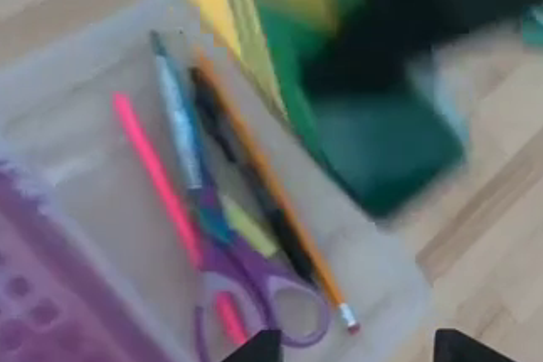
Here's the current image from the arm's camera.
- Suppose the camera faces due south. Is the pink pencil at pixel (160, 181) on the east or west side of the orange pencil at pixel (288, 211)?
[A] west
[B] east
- [B]
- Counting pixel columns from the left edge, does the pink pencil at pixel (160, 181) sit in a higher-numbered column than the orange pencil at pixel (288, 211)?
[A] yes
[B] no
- [B]
